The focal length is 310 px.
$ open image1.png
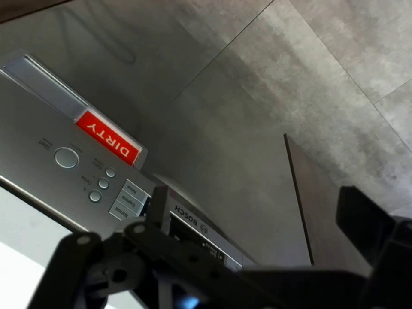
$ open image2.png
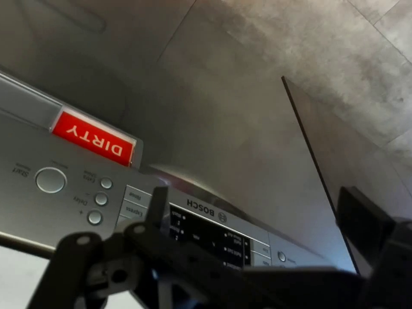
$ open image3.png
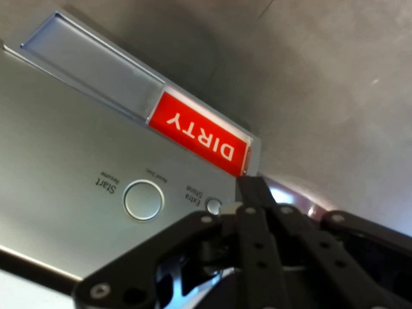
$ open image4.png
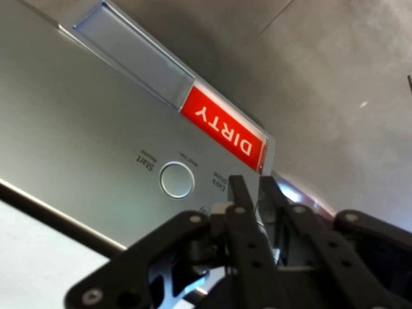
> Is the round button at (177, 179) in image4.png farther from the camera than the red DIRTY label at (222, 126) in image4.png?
No.
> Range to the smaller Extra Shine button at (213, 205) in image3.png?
I'd estimate 194 millimetres.
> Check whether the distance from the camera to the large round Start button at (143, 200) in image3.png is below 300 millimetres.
Yes.
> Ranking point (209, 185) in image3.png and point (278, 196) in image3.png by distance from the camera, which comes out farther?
Point (278, 196) in image3.png sits farther back.
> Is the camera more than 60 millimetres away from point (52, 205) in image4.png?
Yes.
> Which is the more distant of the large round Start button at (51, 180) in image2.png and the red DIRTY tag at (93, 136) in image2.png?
The more distant is the red DIRTY tag.
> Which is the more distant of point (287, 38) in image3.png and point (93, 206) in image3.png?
Point (287, 38) in image3.png, it's more distant.
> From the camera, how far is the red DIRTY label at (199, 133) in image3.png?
224 millimetres or so.
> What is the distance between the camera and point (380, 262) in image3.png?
The camera is 109 millimetres from point (380, 262) in image3.png.
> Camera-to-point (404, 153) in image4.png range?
It's 954 millimetres away.
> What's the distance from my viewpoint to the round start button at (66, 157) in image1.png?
Maybe 290 millimetres.
